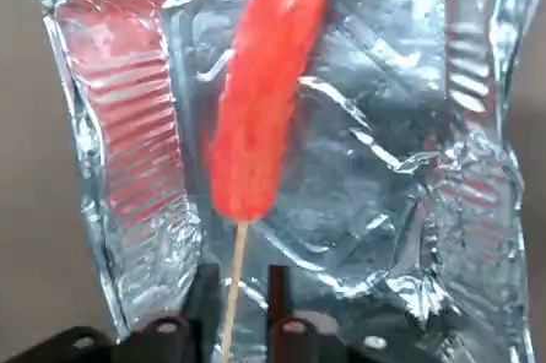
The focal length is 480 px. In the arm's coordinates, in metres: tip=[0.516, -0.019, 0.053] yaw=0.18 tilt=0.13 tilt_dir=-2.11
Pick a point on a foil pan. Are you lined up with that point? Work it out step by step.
Foil pan: at (476, 265)
Going straight down, the gripper lands at: (259, 239)
Error right in the picture ≈ 0.079 m
Error up in the picture ≈ 0.004 m
Picture right, in the arm's axes = (cos(yaw), sin(yaw)) = (cos(0.18), sin(0.18)) = (0.984, 0.179)
Picture up, in the arm's axes = (-sin(yaw), cos(yaw)) = (-0.179, 0.984)
Move = error right * picture right + error up * picture up = 0.079 * (0.984, 0.179) + 0.004 * (-0.179, 0.984) = (0.077, 0.018) m
New position = tip + move = (0.516, -0.019) + (0.077, 0.018) = (0.593, -0.001) m
Distance to move = sqrt(0.077^2 + 0.018^2) = 0.079 m
Lined up (within 0.02 m)? 0.079 >= 0.02, so no
